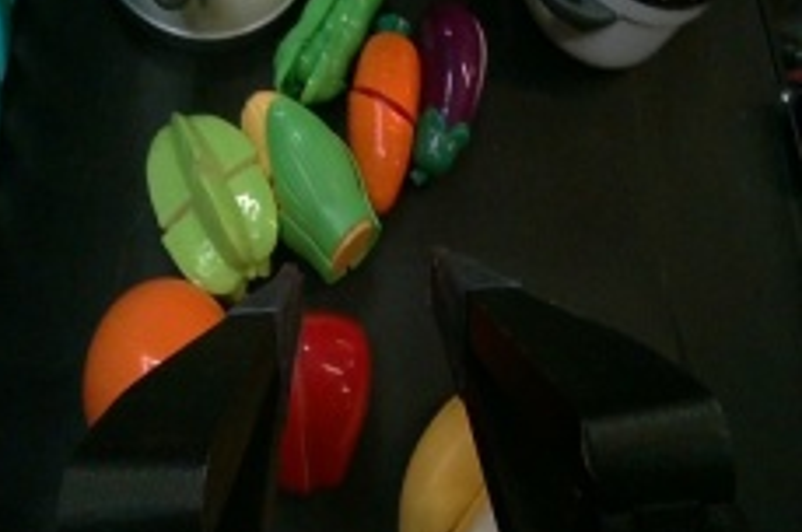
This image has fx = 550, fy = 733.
To drag the carrot across to the red tomato at (x=327, y=397), does it go up or down in the image?
=> Down.
Is the carrot narrow enough for the fingers, given they open to 1.4 cm? Yes or no?
=> No.
right or left: where does the eggplant have to go to get to the red tomato at (x=327, y=397)?
=> Left.
Answer up or down. In the frame, which way is the red tomato at (x=327, y=397) from the eggplant?
=> Down.
